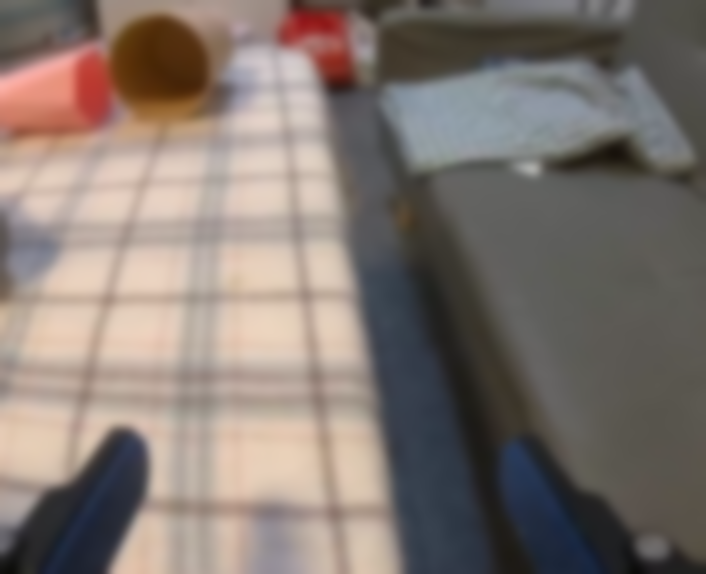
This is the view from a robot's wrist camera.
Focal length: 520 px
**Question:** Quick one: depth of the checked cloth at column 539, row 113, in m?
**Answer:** It's 0.790 meters away.

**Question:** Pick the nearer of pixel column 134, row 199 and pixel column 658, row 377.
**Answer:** Looks like pixel column 134, row 199.

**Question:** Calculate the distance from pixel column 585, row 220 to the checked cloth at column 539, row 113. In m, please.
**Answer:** Close to 0.241 meters.

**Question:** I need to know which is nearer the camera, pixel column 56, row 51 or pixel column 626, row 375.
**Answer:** It looks like pixel column 626, row 375 is nearer.

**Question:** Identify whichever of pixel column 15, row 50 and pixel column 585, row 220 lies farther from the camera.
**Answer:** Pixel column 15, row 50, it's more distant.

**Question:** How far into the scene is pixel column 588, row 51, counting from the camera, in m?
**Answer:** I'd say 0.959 meters.

